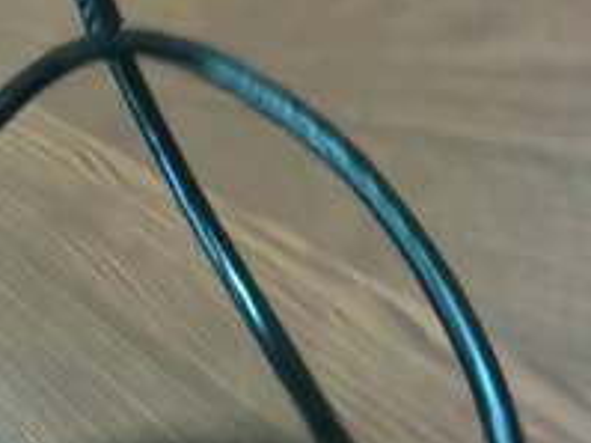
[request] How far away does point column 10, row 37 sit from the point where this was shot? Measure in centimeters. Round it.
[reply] approximately 62 centimeters
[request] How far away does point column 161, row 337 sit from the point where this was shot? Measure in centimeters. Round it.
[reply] approximately 45 centimeters
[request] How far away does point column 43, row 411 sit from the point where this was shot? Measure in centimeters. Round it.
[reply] approximately 46 centimeters
